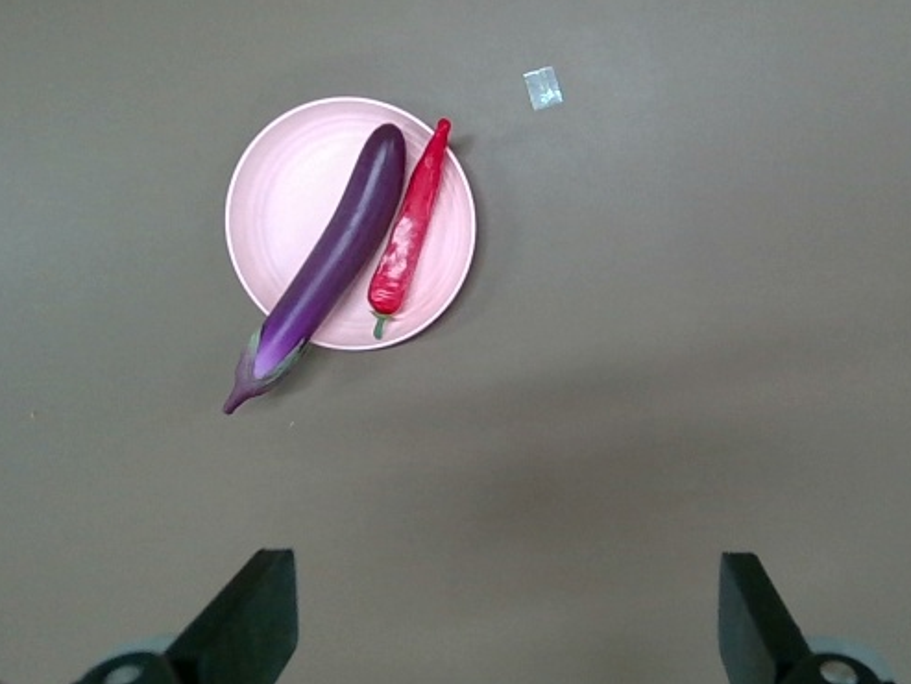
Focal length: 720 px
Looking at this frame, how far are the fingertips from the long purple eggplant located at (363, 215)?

16.4 inches

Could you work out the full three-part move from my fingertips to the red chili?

left: 4.5 inches, then up: 1.9 inches, then forward: 15.7 inches

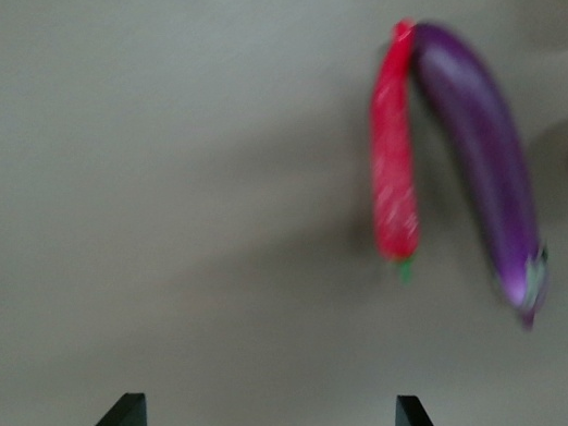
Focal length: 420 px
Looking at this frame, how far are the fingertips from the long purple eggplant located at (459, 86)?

8.2 inches

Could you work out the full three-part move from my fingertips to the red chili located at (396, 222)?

right: 3.1 inches, then up: 2.6 inches, then forward: 5.5 inches

